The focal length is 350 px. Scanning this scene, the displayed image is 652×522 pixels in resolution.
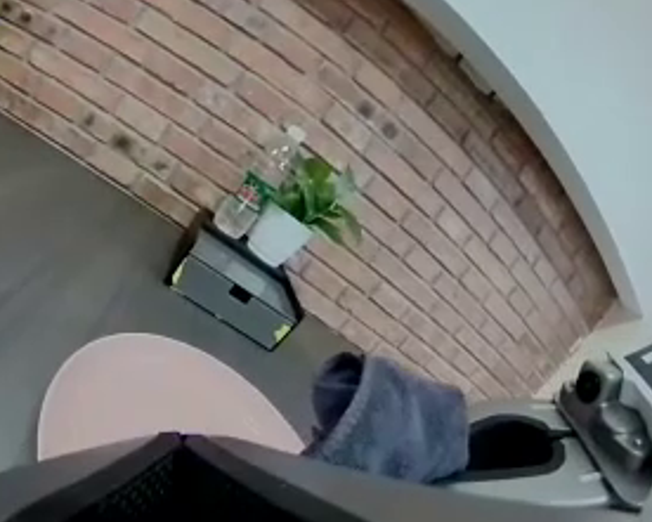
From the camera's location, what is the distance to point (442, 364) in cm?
110.4

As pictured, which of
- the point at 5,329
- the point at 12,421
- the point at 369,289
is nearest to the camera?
the point at 12,421

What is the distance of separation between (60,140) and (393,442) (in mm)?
808

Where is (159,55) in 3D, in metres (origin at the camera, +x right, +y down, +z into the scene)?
(-0.308, -0.432, 0.616)

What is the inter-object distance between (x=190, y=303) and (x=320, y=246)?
42.6cm

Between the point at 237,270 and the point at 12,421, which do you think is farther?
the point at 237,270

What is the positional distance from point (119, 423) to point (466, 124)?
935 millimetres

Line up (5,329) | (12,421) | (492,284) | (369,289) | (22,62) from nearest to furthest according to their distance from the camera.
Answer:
(12,421) < (5,329) < (22,62) < (369,289) < (492,284)

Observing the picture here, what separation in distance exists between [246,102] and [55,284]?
565mm

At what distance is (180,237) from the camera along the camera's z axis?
69.3 centimetres

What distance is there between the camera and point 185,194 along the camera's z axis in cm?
72.4

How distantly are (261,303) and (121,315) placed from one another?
0.220 m

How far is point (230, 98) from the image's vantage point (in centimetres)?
69.1

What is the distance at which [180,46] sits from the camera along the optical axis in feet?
2.048

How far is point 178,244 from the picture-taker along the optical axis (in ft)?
2.113

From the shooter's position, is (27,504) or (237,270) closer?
(27,504)

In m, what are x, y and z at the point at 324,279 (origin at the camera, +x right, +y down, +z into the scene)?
(-0.002, 0.045, 0.891)

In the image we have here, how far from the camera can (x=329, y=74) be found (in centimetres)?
74.1

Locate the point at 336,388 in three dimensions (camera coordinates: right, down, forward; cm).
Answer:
(0.8, 6.4, 18.3)

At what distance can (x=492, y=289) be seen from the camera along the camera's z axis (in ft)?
3.485

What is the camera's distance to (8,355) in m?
0.181

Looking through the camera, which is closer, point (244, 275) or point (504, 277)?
point (244, 275)

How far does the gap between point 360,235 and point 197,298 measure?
32.9cm
